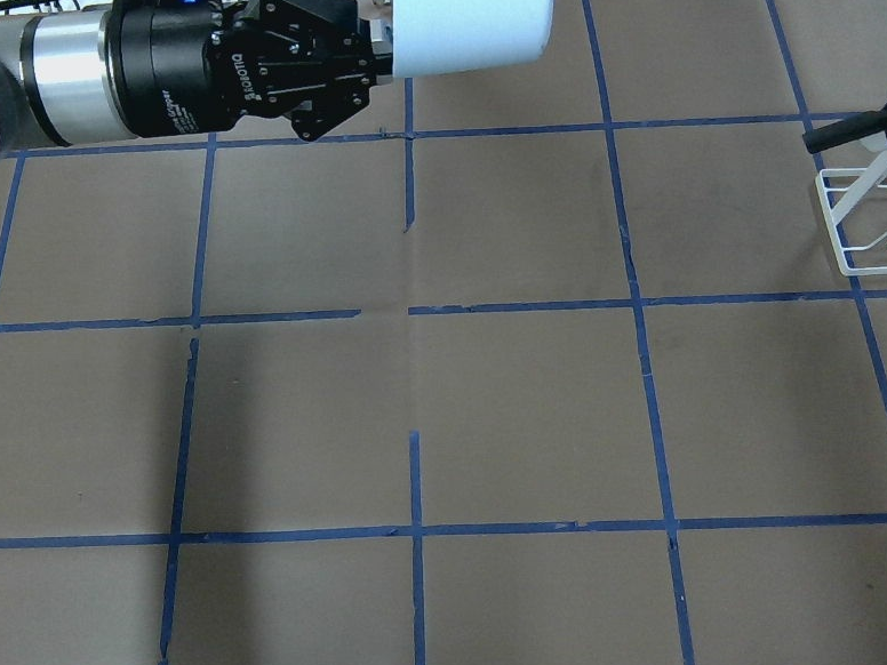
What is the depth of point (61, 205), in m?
0.968
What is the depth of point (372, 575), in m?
0.770
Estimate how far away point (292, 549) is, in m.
0.785
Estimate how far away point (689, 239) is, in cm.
90.4
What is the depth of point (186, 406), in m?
0.852
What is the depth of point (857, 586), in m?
0.745
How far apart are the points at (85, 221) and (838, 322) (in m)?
0.859
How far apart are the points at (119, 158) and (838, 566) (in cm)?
90.7
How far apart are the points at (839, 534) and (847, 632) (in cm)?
8.9
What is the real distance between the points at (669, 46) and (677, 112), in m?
0.104
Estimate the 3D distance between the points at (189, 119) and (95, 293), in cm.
50.5
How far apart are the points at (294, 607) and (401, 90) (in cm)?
62.8
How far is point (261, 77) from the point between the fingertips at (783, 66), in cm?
29.3
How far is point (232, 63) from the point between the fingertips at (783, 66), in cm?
31.0
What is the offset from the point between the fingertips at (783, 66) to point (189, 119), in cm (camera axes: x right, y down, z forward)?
-33.5, 2.2, 2.8
